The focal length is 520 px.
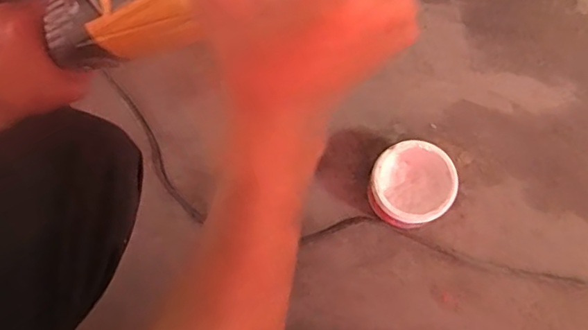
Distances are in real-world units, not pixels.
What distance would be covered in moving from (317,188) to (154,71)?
29.6 centimetres

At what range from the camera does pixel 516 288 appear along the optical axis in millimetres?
701

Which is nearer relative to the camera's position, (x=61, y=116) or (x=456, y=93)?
(x=61, y=116)

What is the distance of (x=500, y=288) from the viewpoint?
2.305 feet

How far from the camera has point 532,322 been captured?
0.696 meters

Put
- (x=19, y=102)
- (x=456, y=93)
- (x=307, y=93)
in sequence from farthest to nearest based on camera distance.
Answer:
(x=456, y=93)
(x=19, y=102)
(x=307, y=93)

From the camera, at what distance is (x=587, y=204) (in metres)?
0.725

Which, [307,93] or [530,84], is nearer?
[307,93]

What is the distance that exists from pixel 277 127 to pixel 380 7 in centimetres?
7.4

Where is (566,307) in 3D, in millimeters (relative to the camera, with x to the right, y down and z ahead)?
(363, 190, 695)

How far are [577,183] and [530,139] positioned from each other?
0.291ft

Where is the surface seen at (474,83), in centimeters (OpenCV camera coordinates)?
(27.0, -12.2, 78.1)

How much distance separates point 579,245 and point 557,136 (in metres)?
0.156

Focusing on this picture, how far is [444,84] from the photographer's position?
2.568 ft

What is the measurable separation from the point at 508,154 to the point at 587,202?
12.3 centimetres

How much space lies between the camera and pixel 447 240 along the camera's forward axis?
0.721 meters

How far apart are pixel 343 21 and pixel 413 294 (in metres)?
0.572

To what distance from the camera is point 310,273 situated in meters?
0.726

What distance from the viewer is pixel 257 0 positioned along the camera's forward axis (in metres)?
0.221

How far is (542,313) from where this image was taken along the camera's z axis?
695mm

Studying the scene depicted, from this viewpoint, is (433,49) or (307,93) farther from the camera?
(433,49)

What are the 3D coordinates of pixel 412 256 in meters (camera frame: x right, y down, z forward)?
(0.164, 0.128, 0.724)

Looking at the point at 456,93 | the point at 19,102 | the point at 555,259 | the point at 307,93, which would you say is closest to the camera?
the point at 307,93
